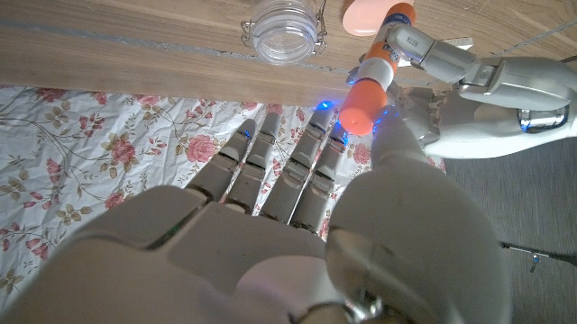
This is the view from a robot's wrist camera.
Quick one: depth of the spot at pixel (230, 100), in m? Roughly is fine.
0.63
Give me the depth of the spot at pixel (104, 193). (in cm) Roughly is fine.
53
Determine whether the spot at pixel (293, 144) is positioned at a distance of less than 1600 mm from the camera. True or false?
True.
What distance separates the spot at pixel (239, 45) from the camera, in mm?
369
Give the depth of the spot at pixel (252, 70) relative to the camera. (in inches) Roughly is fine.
18
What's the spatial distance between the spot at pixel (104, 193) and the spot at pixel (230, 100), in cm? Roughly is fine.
41
